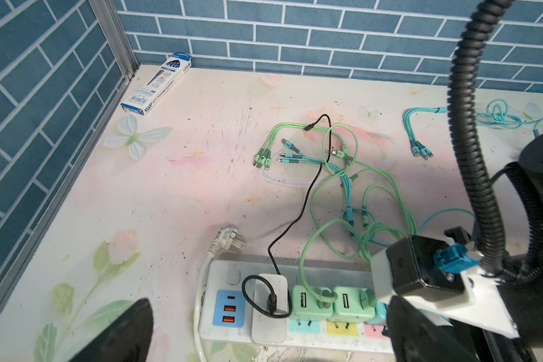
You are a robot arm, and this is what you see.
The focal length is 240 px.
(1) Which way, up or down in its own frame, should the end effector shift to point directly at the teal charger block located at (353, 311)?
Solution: To aim directly at the teal charger block located at (353, 311), the end effector must shift, in its own frame, down.
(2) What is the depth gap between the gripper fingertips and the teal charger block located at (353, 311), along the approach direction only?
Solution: It's 85 millimeters.
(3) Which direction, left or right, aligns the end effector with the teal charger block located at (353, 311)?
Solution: It's right for the teal charger block located at (353, 311).
